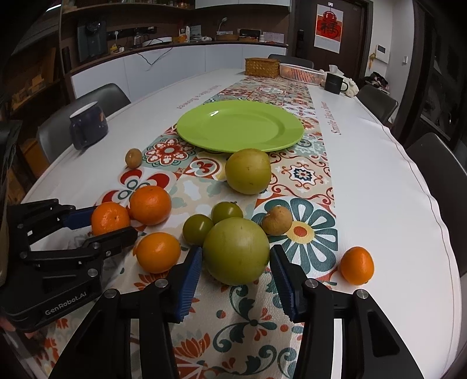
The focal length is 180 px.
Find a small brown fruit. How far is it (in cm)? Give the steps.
Pixel: (276, 223)
Endpoints: (267, 212), (287, 230)
Size in the image = √((287 − 267)² + (230 − 212)²) = 27 px
True size ≈ 2.4 cm
Depth = focal length × true size ÷ size in the image = 180 × 2.4 ÷ 27 = 16.0 cm
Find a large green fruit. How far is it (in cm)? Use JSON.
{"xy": [235, 246], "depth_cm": 11.0}
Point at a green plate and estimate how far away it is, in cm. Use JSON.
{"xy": [227, 125], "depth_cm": 30.5}
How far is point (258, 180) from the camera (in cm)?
17.0
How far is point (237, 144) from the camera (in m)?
0.25
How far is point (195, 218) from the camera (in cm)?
14.5
